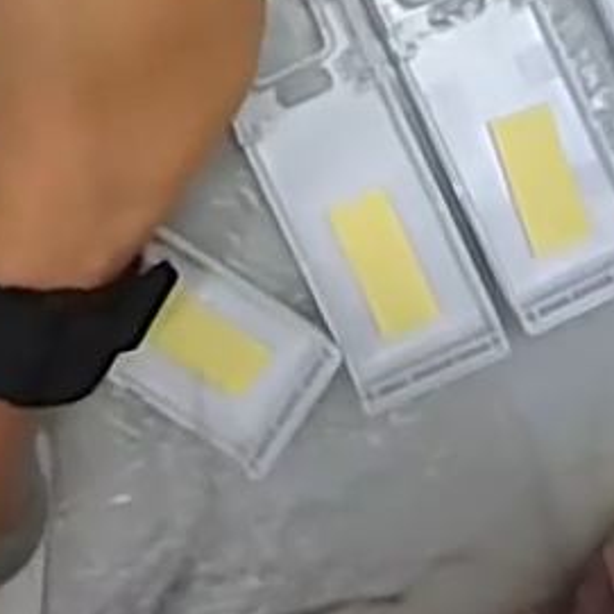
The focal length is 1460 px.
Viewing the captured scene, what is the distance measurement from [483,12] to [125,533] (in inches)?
6.31

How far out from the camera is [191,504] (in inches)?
14.95

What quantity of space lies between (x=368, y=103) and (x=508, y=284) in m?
0.056

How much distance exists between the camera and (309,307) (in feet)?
1.192

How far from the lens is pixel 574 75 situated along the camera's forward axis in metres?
0.350

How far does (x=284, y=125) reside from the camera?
35.5 centimetres

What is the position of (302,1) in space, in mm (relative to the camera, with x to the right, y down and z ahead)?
(-1, -74, 346)

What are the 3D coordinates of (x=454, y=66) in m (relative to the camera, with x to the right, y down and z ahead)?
(0.036, -0.058, 0.350)

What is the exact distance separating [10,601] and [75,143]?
0.521ft

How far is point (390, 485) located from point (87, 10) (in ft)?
0.545

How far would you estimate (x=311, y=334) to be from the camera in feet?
1.195

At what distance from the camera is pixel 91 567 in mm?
381

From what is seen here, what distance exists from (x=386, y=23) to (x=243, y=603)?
152mm

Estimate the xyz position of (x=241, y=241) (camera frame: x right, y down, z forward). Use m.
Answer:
(-0.016, -0.016, 0.362)

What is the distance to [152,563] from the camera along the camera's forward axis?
1.252 ft

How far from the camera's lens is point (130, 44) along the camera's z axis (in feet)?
0.832

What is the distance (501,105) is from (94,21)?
0.131 m

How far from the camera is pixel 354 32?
347mm
